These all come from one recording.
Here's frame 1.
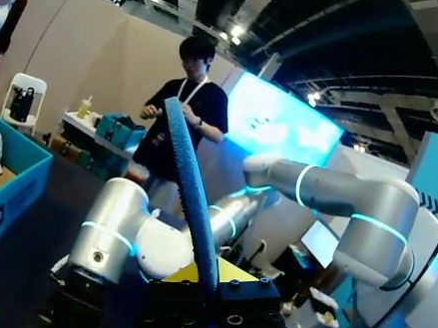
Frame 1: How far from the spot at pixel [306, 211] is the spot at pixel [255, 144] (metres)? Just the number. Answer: 1.20
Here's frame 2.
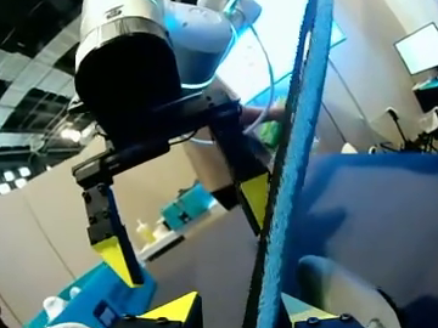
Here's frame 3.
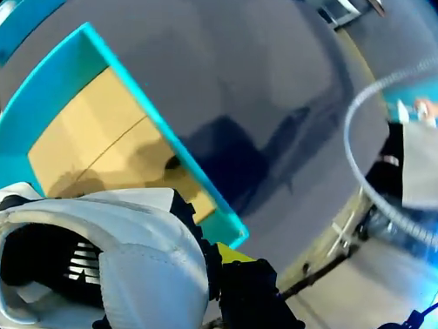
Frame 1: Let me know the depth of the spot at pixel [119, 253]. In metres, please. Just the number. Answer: 0.29
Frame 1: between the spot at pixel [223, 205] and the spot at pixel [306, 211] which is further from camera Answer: spot at pixel [306, 211]
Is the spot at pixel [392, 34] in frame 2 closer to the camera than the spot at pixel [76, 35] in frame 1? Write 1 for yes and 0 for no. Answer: 0
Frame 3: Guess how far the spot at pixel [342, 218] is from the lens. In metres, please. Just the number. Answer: 1.34
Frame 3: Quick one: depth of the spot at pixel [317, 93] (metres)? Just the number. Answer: 0.38
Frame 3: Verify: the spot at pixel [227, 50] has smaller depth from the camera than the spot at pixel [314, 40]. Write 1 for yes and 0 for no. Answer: 1
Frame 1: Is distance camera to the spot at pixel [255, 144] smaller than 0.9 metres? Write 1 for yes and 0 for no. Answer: 0
